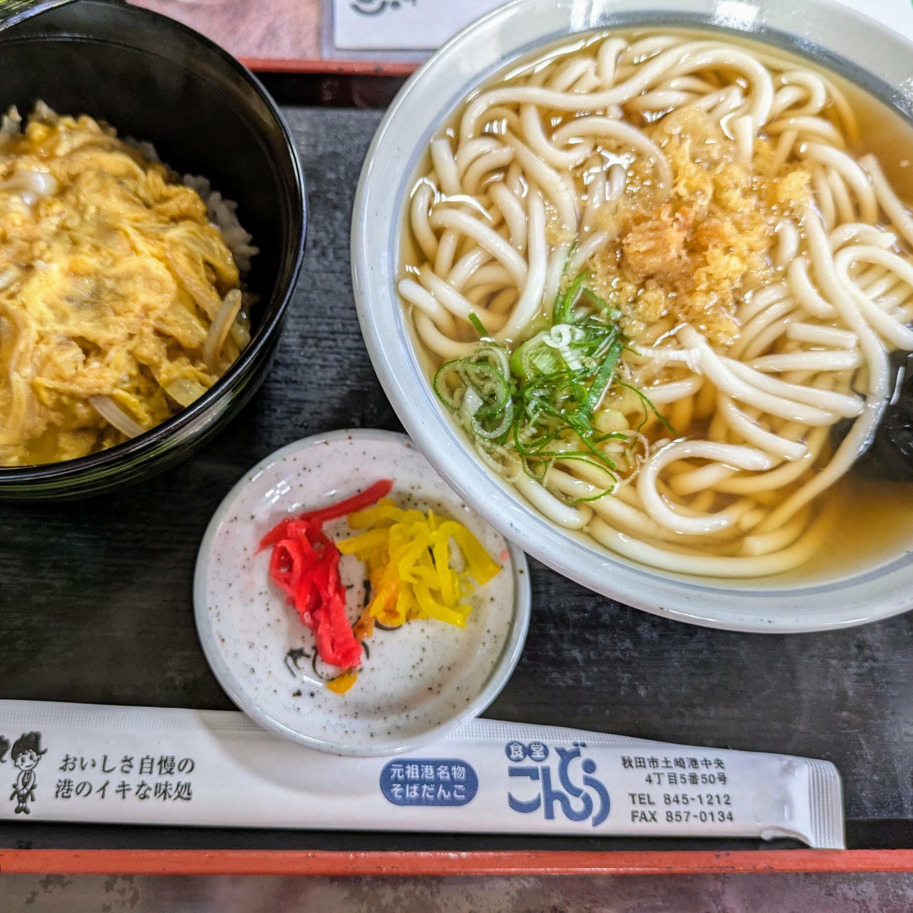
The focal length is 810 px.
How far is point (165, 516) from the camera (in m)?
0.21
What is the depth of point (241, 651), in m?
0.20
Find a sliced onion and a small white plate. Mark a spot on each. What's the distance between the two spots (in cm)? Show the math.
Sliced onion: at (221, 328), depth ~ 19.8 cm
Small white plate: at (393, 661), depth ~ 20.7 cm
Offset in the image plane ~ 9.4 cm
Depth offset = 20.7 - 19.8 = 0.9 cm
Straight-line distance = sqrt(offset in the image plane**2 + depth offset**2) = sqrt(9.4**2 + 0.9**2) = 9.4 cm
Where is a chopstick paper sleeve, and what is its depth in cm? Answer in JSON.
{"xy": [342, 788], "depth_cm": 19.5}
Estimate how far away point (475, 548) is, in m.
0.21
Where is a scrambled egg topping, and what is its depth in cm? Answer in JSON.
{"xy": [31, 295], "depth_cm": 18.1}
